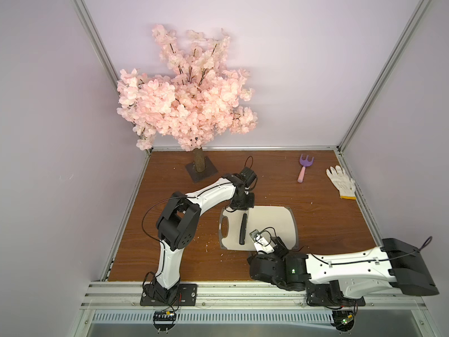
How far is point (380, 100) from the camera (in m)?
0.950
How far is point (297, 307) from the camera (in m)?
0.727
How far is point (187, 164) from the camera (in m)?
1.159
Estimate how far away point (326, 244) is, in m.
0.872
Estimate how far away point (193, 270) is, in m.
0.812
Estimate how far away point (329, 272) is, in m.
0.485
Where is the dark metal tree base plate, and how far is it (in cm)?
(210, 170), 113.9 cm
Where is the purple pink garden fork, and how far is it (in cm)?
(305, 163), 114.7 cm
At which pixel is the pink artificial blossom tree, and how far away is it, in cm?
(189, 102), 73.5 cm
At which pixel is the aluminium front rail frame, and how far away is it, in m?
(265, 310), 0.724 m
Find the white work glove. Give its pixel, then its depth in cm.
(346, 186), 105.2 cm
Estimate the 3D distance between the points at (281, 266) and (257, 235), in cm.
11.1
